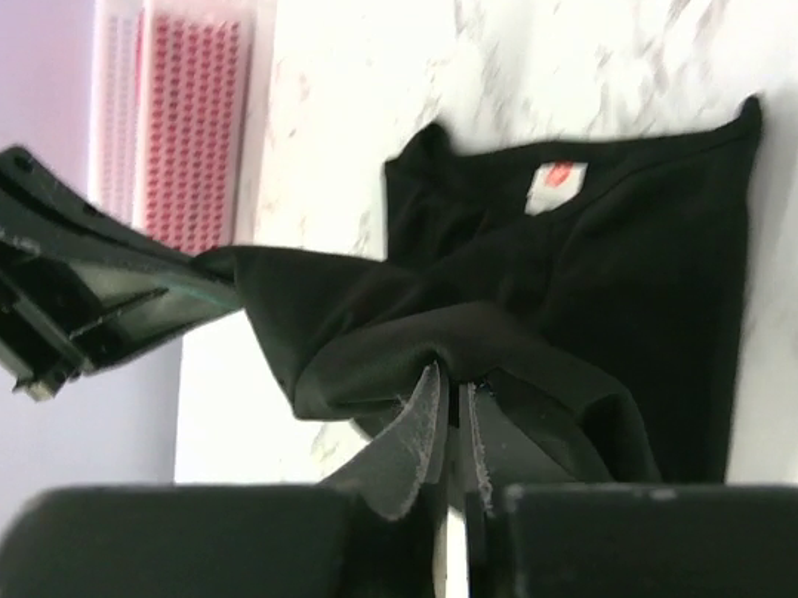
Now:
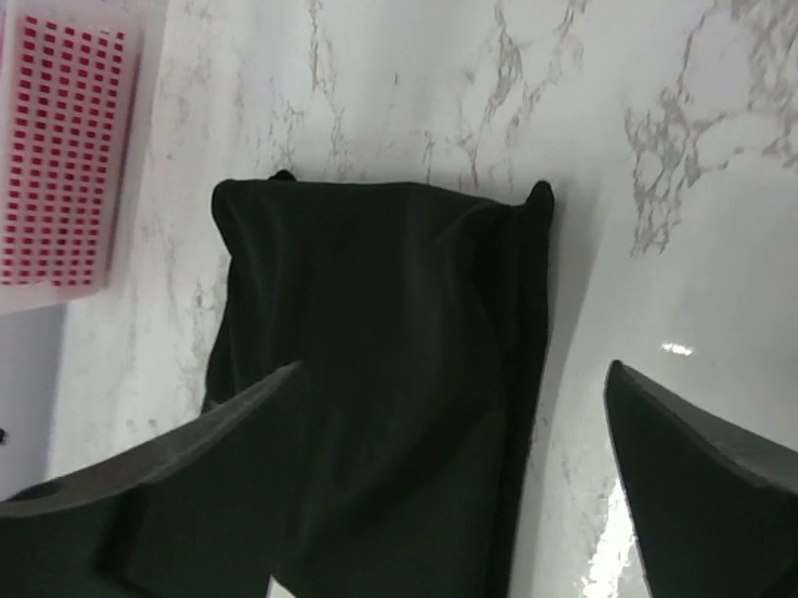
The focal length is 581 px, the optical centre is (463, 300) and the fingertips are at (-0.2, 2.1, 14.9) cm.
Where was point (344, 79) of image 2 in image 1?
[492, 19]
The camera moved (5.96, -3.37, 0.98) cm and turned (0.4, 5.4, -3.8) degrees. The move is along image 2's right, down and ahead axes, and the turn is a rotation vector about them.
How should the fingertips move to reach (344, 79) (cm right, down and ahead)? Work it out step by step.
In image 1: (492, 19)
Lens distortion: small
Corrected for the turn = (492, 19) rotated by (-0.4, -5.4, 3.8) degrees = (456, 25)
Disparity in x = 456 − 344 = 112 px
Pixels from centre = 456 − 463 = -7 px
Depth = (focal length × move right − pixels from centre × move ahead) ÷ disparity = (581 × 5.96 − (-7) × 0.98) ÷ 112 = (3462.76 − (-6.86)) ÷ 112 = 3469.62 ÷ 112 = 31.0 cm
Right of the camera = (x − centre x) × depth ÷ focal length = (344 − 463) × 31.0 ÷ 581 = -6.3 cm
Down from the camera = (y − centre y) × depth ÷ focal length = (79 − 300) × 31.0 ÷ 581 = -11.8 cm
From the fingertips = (right, down, depth) − fingertips = (-6.3, -11.8, 31.0) − (-0.2, 2.1, 14.9) = (-6.1, -13.9, 16.1) cm
Would closing now pinch that exact spot? no
